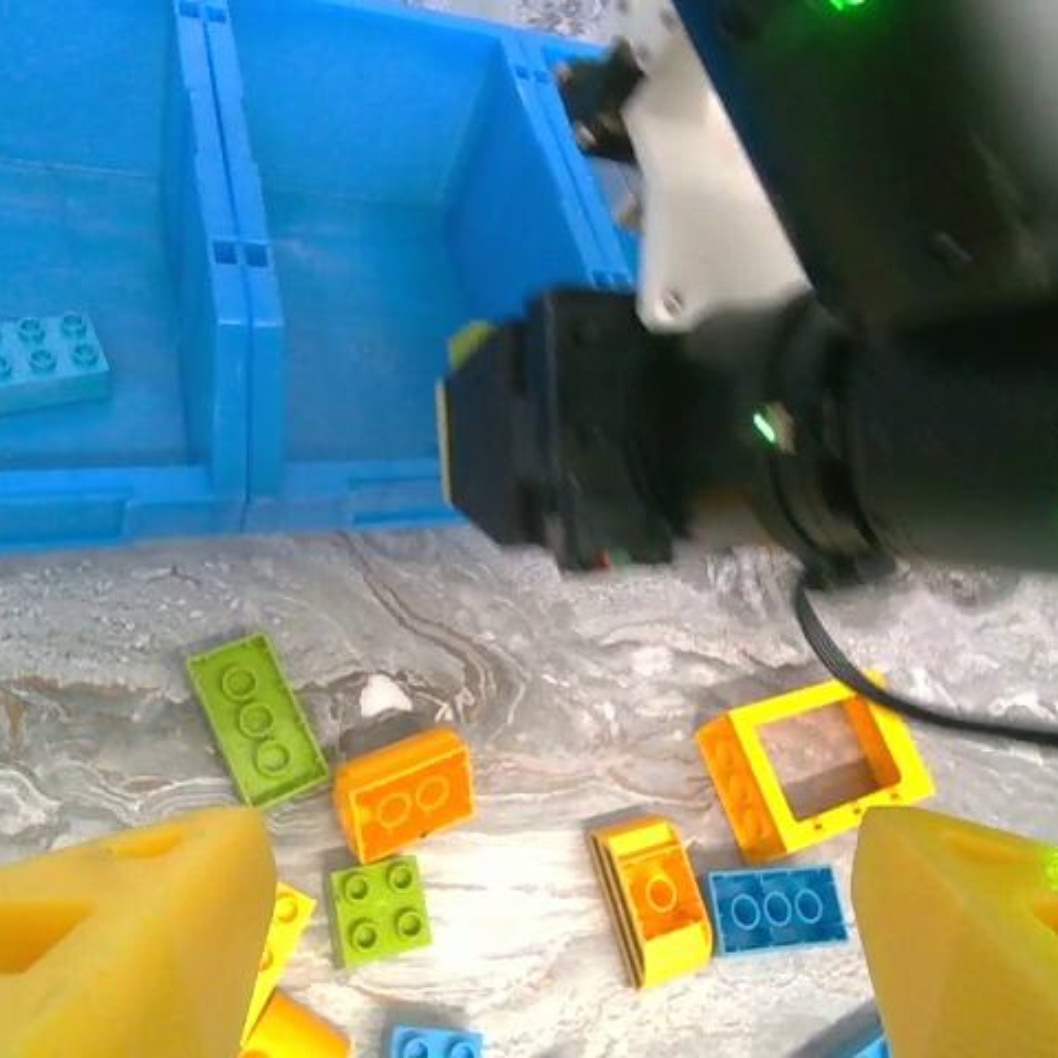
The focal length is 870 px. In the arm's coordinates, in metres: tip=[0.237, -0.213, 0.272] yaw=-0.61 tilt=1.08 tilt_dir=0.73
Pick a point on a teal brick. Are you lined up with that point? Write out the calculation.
Teal brick: pixel (14, 364)
Where the gripper would land, going straight down: (274, 1013)
Offset right in the image ≈ -0.143 m
Offset up in the image ≈ 0.222 m
Image right, in the arm's axes = (cos(yaw), sin(yaw)) = (cos(-0.61), sin(-0.61)) = (0.820, -0.573)
Image up, in the arm's axes = (-sin(yaw), cos(yaw)) = (0.573, 0.820)
Move = offset right × image right + offset up × image up = -0.143 × (0.820, -0.573) + 0.222 × (0.573, 0.820) = (0.010, 0.264) m
Goal = tip + move = (0.237, -0.213) + (0.010, 0.264) = (0.247, 0.051) m
Distance to move = √(0.010² + 0.264²) = 0.264 m
Lined up (within 0.02 m)? 0.264 ≥ 0.02, so no
